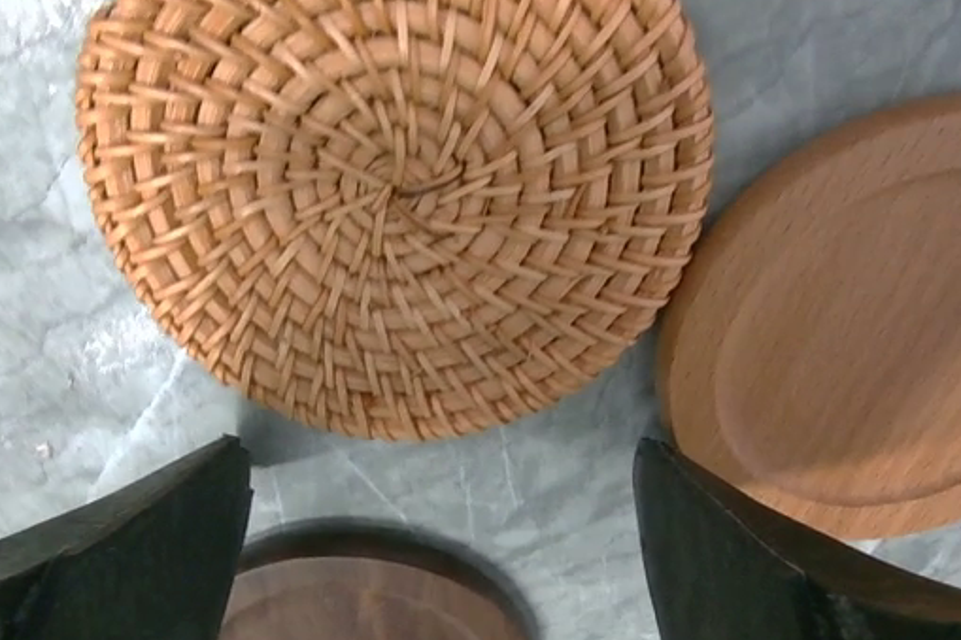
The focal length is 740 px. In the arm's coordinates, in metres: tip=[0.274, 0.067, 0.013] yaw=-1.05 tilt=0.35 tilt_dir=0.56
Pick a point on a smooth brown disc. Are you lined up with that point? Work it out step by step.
Smooth brown disc: pixel (858, 355)
Spot straight below the gripper: (441, 444)
Gap right in the picture: about 0.077 m
Gap up in the picture: about 0.025 m
Picture right, in the arm's axes = (cos(yaw), sin(yaw)) = (cos(-1.05), sin(-1.05)) = (0.498, -0.867)
Picture up, in the arm's axes = (-sin(yaw), cos(yaw)) = (0.867, 0.498)
Move = gap right * picture right + gap up * picture up = 0.077 * (0.498, -0.867) + 0.025 * (0.867, 0.498) = (0.060, -0.054) m
Goal = tip + move = (0.274, 0.067) + (0.060, -0.054) = (0.334, 0.013) m
Distance to move = sqrt(0.060^2 + (-0.054)^2) = 0.081 m
Lined up (within 0.02 m)? 0.081 >= 0.02, so no
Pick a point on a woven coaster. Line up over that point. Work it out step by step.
Woven coaster: pixel (397, 151)
Spot straight below the gripper: (441, 444)
Gap right in the picture: about -0.005 m
Gap up in the picture: about 0.062 m
Picture right, in the arm's axes = (cos(yaw), sin(yaw)) = (cos(-1.05), sin(-1.05)) = (0.498, -0.867)
Picture up, in the arm's axes = (-sin(yaw), cos(yaw)) = (0.867, 0.498)
Move = gap right * picture right + gap up * picture up = -0.005 * (0.498, -0.867) + 0.062 * (0.867, 0.498) = (0.051, 0.035) m
Goal = tip + move = (0.274, 0.067) + (0.051, 0.035) = (0.325, 0.102) m
Distance to move = sqrt(0.051^2 + 0.035^2) = 0.062 m
Lined up already (within 0.02 m)? 0.062 >= 0.02, so no
